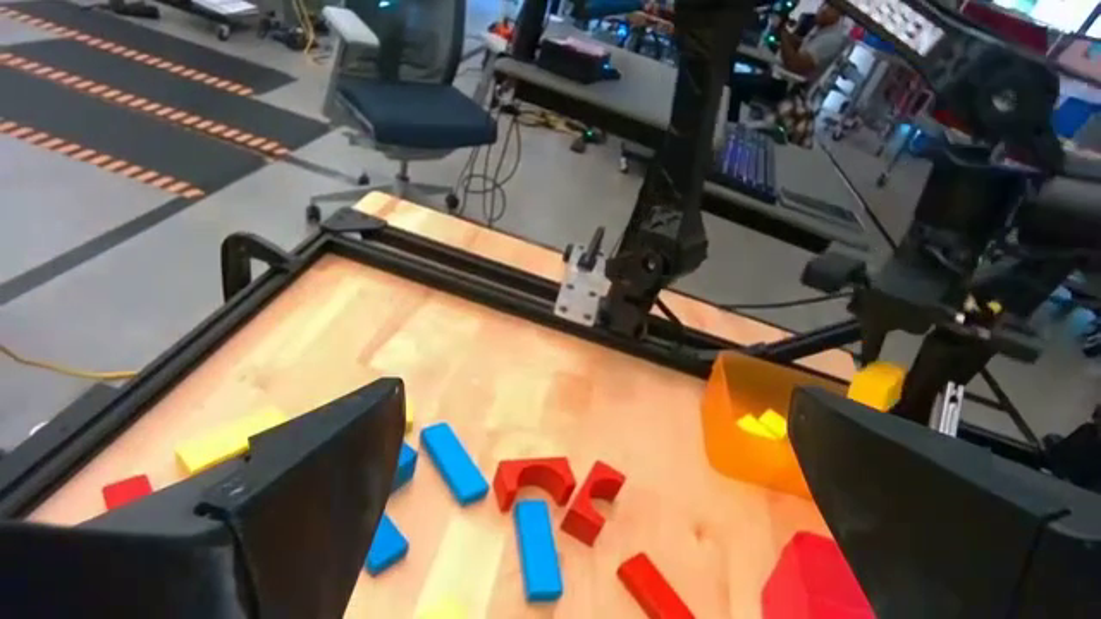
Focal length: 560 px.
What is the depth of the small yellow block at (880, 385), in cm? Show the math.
Actual size ≈ 4.3 cm
Edge pixels: (855, 375), (900, 393)
Size in pixels = sqrt((900 - 855)^2 + (393 - 375)^2) = 48 px
Distance from the camera = focal length * actual size / size in pixels = 560 * 4.3 / 48 = 50.2 cm
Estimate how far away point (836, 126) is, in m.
4.661
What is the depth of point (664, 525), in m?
0.491
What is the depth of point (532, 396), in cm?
57.5
